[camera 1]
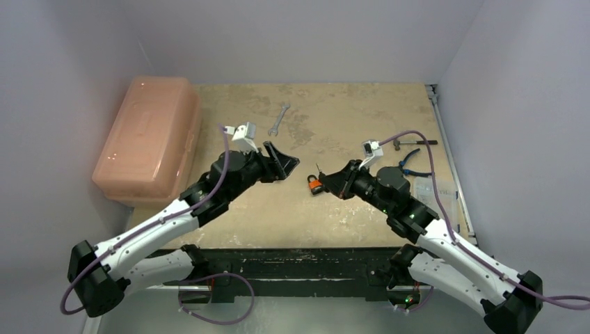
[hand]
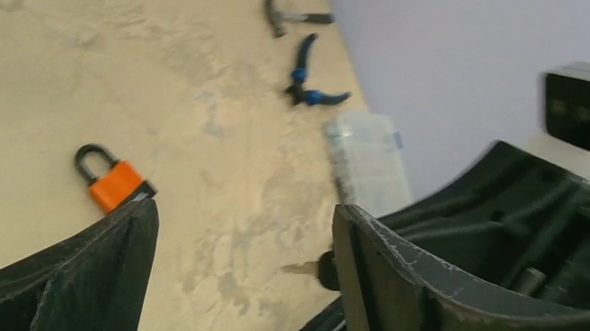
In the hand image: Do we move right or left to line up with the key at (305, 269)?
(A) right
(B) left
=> A
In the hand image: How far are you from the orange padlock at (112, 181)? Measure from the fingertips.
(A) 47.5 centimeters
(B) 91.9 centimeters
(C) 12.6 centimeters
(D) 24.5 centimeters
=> D
